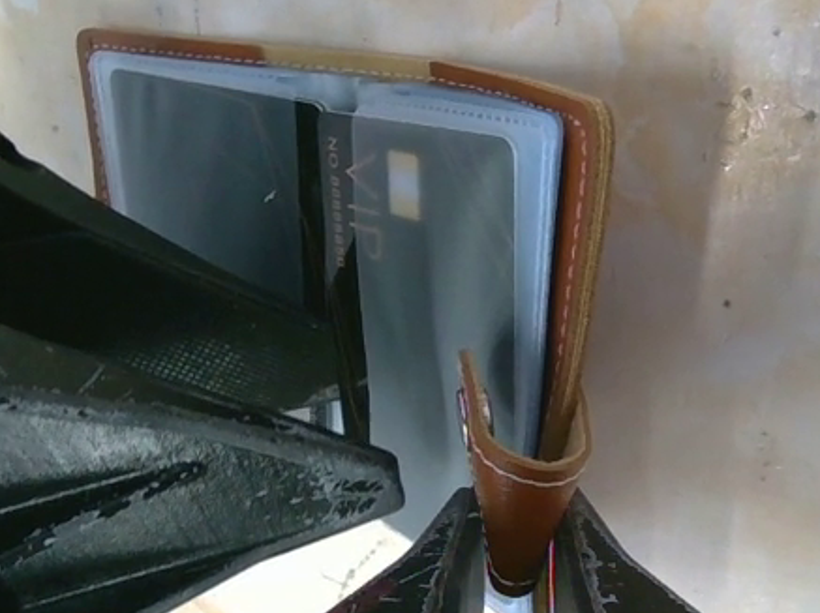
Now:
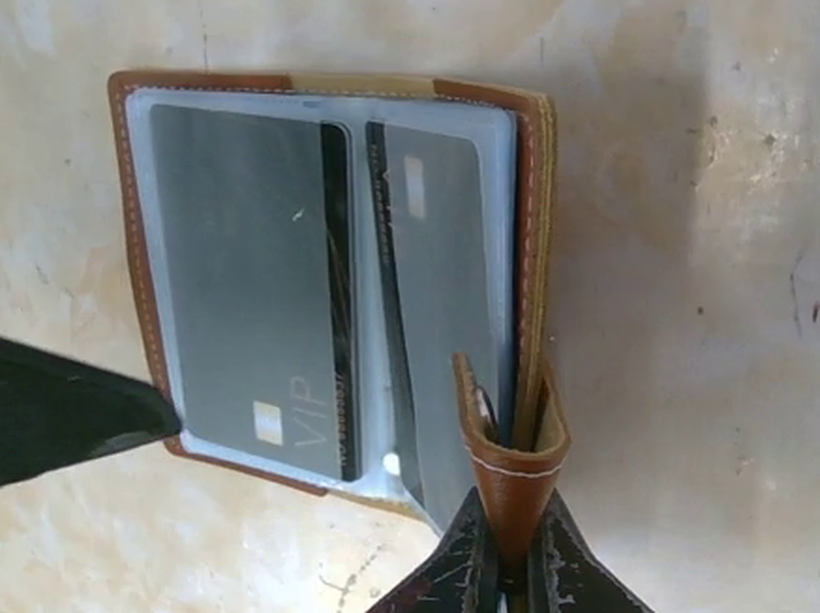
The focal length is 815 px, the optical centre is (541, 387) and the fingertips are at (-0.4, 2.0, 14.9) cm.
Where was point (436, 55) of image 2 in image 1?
[442, 17]
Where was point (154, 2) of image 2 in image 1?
out of view
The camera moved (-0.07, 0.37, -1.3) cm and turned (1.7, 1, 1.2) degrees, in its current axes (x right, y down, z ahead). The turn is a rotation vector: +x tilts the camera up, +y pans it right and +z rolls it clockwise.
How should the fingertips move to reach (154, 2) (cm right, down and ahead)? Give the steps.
Match in image 1: out of view, so can't triangulate
Depth by eye ~ 19.0 cm
Right of the camera = (x - centre x) * depth / focal length = (154 - 541) * 19.0 / 815 = -9.0 cm
Down from the camera = (y - centre y) * depth / focal length = (2 - 387) * 19.0 / 815 = -9.0 cm
Offset = (right, down, depth) - fingertips = (-9.0, -9.0, 19.0) - (-0.4, 2.0, 14.9) = (-8.6, -11.0, 4.1) cm
Would closing now pinch that exact spot? no
